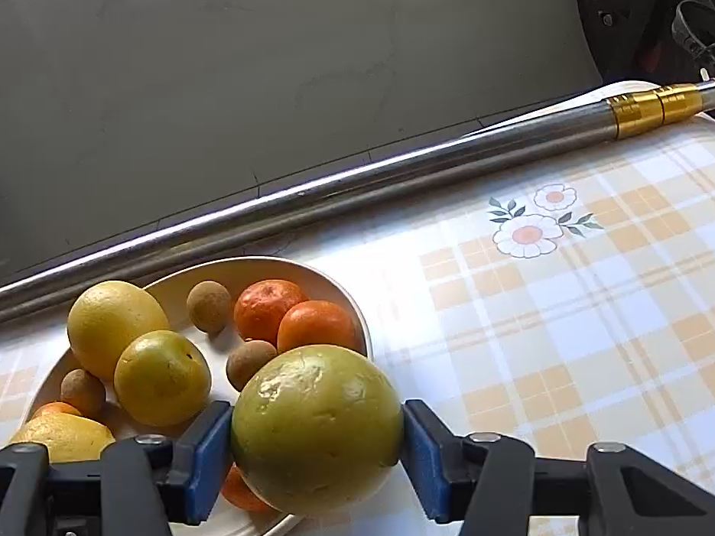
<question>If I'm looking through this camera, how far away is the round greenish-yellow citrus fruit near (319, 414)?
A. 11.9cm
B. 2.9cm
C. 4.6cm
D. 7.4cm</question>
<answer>A</answer>
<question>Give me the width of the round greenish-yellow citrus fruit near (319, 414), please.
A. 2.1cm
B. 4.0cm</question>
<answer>B</answer>
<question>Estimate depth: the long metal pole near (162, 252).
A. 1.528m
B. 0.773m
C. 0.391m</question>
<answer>C</answer>
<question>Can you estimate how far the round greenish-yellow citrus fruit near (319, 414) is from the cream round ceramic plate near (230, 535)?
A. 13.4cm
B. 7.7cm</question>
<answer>A</answer>
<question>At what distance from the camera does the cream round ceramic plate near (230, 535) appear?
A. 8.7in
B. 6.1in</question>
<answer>A</answer>
